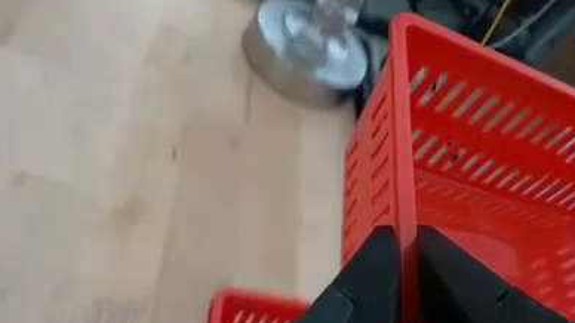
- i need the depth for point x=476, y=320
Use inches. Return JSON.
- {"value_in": 2.4}
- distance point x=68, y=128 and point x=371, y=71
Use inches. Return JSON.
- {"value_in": 12.0}
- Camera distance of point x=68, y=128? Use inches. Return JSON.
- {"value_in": 13.4}
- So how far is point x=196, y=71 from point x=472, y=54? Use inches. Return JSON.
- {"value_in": 12.3}
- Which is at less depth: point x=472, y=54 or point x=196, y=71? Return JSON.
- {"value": "point x=472, y=54"}
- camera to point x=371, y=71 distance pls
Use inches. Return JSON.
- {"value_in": 20.5}
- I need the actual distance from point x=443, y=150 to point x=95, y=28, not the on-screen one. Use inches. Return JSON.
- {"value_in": 12.8}
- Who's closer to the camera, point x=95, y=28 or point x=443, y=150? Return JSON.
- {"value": "point x=443, y=150"}
